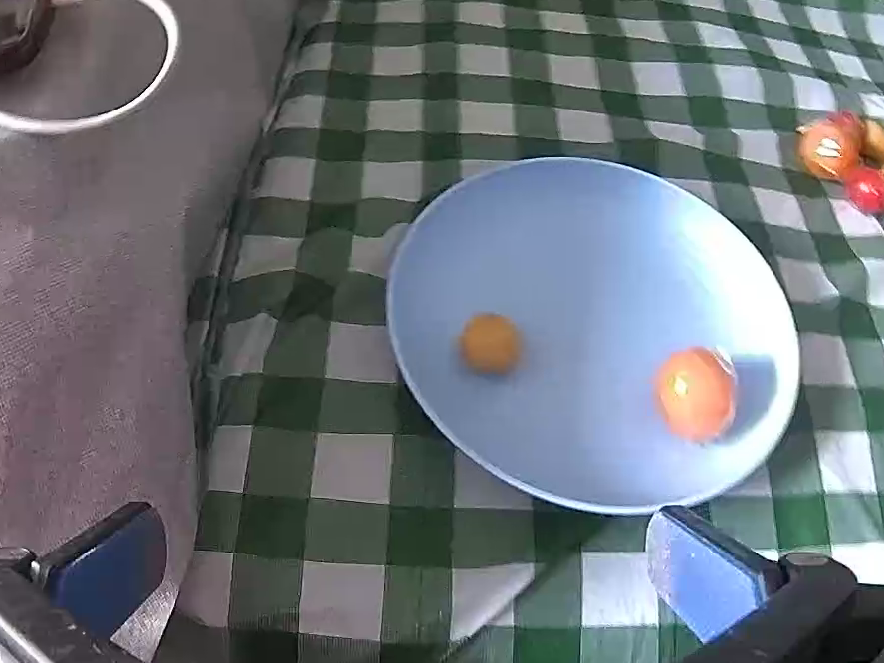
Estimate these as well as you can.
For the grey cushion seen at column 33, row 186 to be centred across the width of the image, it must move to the right.
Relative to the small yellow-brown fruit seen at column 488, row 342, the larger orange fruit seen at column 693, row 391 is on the right in the image.
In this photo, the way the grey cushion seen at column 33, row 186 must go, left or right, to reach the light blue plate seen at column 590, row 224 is right.
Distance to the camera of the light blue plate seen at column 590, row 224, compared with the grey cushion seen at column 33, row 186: farther.
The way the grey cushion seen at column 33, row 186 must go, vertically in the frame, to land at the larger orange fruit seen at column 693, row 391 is down.
